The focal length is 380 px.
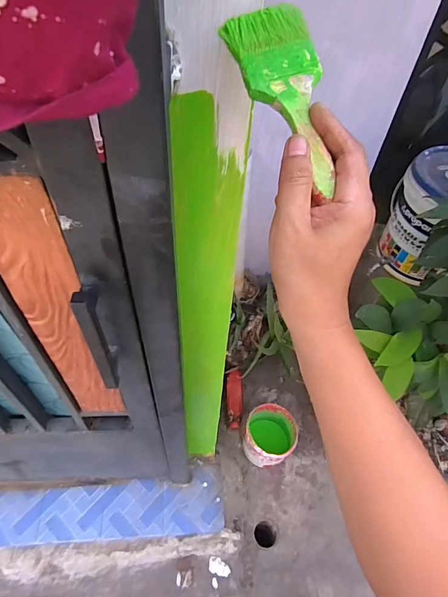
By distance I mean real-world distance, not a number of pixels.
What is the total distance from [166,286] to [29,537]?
1249mm

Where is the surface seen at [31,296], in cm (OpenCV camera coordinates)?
(-25.8, -0.4, 50.6)

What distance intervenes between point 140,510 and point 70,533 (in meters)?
0.228

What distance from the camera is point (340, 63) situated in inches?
41.35

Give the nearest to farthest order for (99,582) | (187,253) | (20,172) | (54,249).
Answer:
(20,172) < (54,249) < (187,253) < (99,582)

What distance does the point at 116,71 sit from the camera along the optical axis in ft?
0.396

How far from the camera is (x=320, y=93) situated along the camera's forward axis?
1.099 meters

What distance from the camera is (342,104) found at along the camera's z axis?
1125 mm

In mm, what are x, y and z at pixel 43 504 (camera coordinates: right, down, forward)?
(-609, 687, 1321)

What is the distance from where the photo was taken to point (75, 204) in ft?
1.274

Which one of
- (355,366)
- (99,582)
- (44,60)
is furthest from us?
(99,582)

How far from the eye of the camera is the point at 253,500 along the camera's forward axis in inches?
54.52

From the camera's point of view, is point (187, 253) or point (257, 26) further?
point (187, 253)

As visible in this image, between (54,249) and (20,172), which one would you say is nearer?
(20,172)

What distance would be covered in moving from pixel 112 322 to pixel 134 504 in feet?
3.310

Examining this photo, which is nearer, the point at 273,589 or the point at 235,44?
the point at 235,44

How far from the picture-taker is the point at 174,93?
0.373m

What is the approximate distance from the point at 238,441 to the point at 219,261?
106.8cm

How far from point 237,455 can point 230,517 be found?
0.202 meters

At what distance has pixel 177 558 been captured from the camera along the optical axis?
127.6 centimetres

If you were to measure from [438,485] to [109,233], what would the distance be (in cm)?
37.1

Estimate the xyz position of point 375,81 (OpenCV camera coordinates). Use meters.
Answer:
(0.452, -0.647, 1.098)

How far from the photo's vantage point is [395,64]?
107.1 centimetres
